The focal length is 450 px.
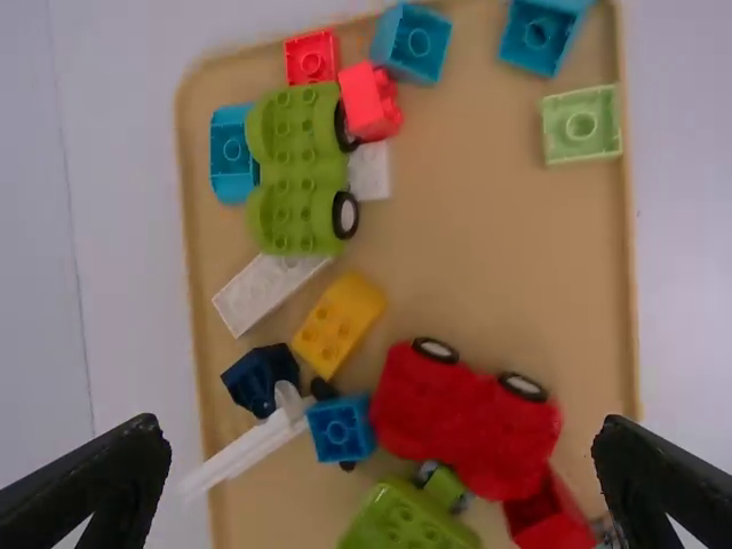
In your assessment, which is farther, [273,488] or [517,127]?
[273,488]

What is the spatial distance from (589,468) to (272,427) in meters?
0.173

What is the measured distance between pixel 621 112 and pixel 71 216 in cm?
38.5

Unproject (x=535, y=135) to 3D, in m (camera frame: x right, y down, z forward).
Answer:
(0.083, -0.075, 0.231)

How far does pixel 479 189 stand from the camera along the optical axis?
243mm

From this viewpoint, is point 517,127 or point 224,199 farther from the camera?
point 224,199

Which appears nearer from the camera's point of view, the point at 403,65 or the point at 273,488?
the point at 403,65

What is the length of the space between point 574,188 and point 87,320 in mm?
365

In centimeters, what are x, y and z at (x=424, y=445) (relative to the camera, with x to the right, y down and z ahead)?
(2.6, 8.8, 23.6)

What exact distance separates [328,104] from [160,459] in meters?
0.193

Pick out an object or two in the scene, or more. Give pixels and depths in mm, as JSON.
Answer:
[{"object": "yellow block", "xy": [340, 324], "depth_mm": 254}, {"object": "red wheeled block", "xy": [463, 418], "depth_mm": 227}, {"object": "white block", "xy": [269, 292], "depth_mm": 278}, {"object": "green wheeled block", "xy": [295, 172], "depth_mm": 252}]

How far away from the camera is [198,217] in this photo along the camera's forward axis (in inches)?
12.13

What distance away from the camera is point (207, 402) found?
0.315m

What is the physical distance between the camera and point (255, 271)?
28.1 cm

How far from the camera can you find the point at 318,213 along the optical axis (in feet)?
0.780

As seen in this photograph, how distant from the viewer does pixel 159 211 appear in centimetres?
32.2

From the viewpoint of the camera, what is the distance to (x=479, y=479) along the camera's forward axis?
22.6 cm

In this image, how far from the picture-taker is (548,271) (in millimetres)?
234
